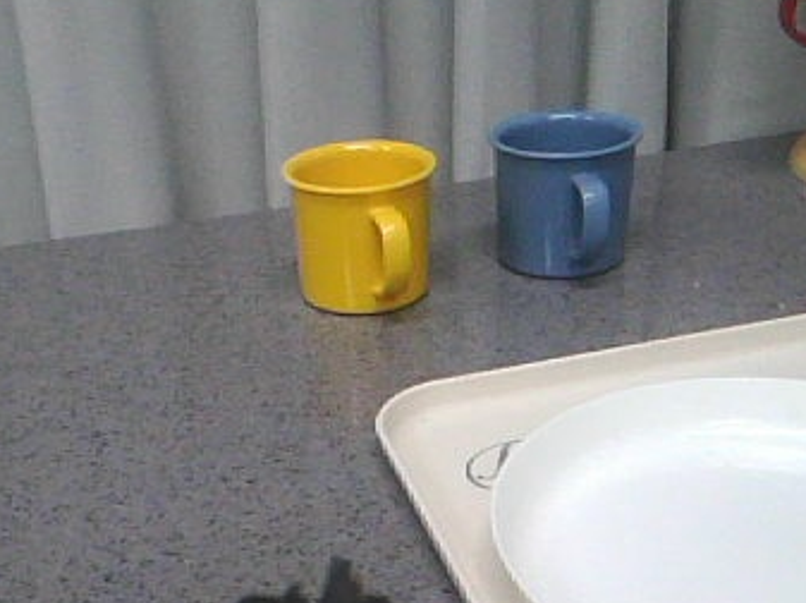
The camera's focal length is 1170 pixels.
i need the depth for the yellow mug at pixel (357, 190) 559mm
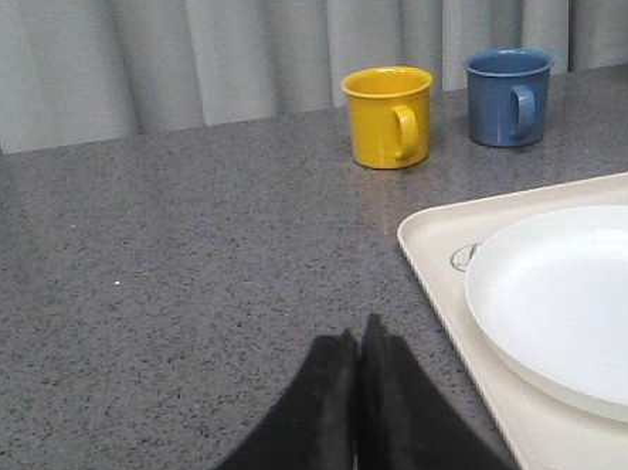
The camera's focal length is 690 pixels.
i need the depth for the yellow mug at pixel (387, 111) 568mm
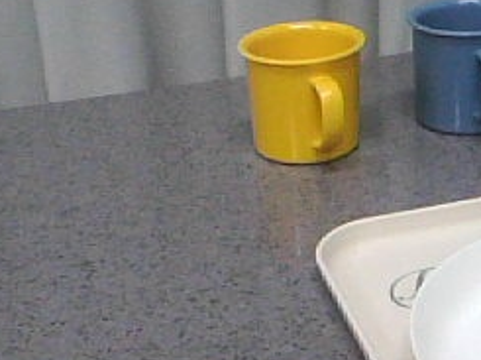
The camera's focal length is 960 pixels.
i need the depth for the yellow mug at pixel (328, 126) 569mm
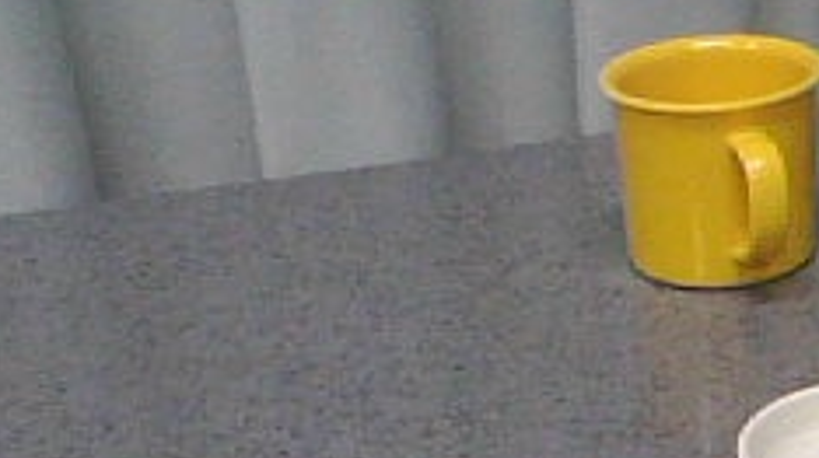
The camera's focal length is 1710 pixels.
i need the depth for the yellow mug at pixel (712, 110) 559mm
